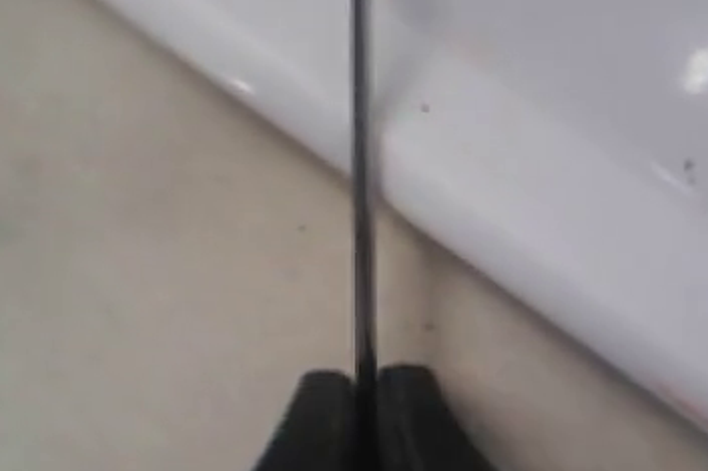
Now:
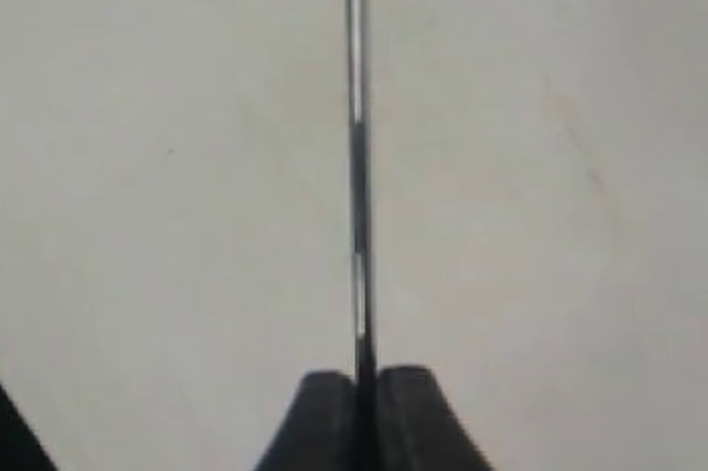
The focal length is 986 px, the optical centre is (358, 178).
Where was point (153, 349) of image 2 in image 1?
out of view
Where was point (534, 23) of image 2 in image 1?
out of view
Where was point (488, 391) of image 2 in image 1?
out of view
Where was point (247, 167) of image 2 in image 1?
out of view
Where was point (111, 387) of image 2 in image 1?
out of view
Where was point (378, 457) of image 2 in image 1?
on the gripper
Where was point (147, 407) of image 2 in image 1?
out of view
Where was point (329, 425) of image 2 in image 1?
on the gripper
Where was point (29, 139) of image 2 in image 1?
out of view
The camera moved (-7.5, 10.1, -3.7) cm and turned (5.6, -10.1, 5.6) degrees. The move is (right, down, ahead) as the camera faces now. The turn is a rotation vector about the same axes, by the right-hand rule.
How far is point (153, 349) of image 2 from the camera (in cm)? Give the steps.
In image 1: out of view, so can't triangulate
Depth ≈ 23.3 cm
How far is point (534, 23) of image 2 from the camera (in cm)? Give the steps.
In image 1: out of view, so can't triangulate
Depth ≈ 19.2 cm
